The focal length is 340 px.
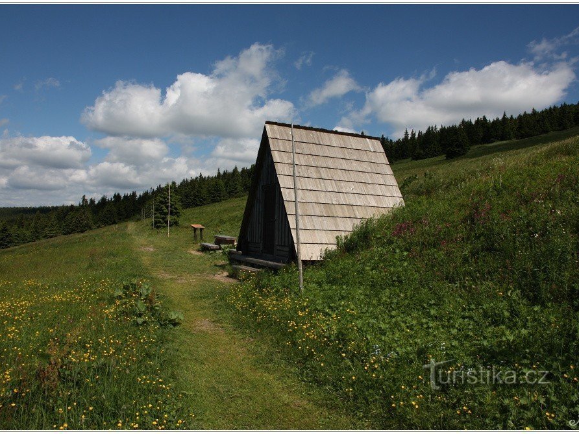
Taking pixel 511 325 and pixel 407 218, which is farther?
pixel 407 218

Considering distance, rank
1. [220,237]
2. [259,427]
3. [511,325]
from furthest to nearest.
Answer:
1. [220,237]
2. [511,325]
3. [259,427]

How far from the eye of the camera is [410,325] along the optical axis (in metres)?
6.62

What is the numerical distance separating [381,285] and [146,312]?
574 centimetres

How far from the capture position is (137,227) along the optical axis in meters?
67.9

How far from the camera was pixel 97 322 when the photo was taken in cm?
706

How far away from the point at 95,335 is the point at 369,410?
504cm

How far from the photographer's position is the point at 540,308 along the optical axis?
622 cm

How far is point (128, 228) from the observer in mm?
70049

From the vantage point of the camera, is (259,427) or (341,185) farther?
(341,185)

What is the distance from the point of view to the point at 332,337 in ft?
21.2

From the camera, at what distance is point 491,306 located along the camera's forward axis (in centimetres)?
659

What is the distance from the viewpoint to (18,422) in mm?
3942

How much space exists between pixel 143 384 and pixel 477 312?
5.94 m

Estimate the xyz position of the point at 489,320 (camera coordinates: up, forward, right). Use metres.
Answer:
(-1.88, 6.26, 3.60)

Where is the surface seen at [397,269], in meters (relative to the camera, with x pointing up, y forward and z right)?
(-1.37, 8.96, 2.81)

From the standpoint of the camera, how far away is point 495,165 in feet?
53.2

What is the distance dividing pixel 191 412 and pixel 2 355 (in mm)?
3296

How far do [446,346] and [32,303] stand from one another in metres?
9.27

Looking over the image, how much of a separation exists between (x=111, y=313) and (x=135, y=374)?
3009mm

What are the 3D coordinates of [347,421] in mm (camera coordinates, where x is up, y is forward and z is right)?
(-2711, 4547, 767)

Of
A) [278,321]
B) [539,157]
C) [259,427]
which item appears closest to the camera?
[259,427]
